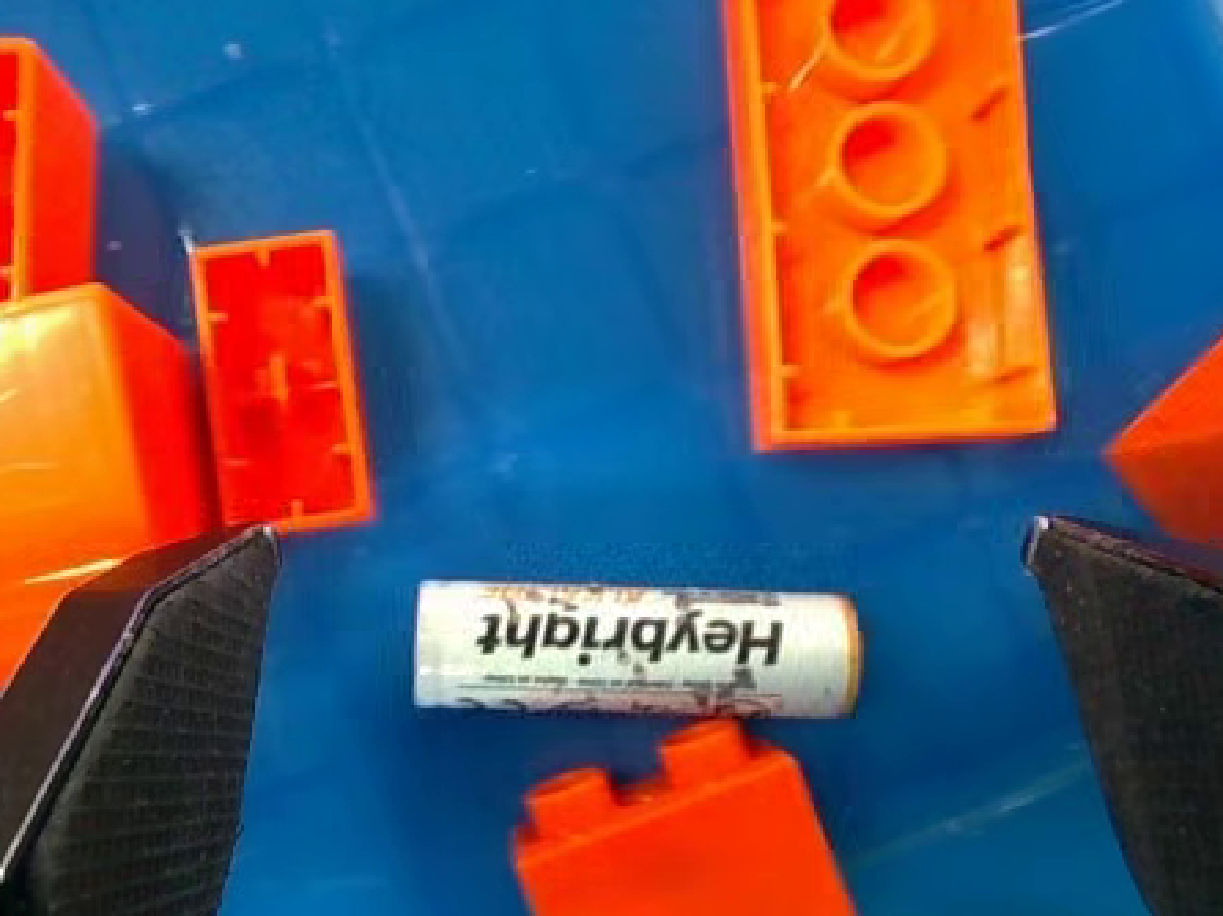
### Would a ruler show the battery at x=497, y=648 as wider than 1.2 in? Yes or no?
no

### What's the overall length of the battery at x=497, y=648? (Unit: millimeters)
48 mm

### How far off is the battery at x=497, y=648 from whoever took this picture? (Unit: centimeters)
11.7 cm

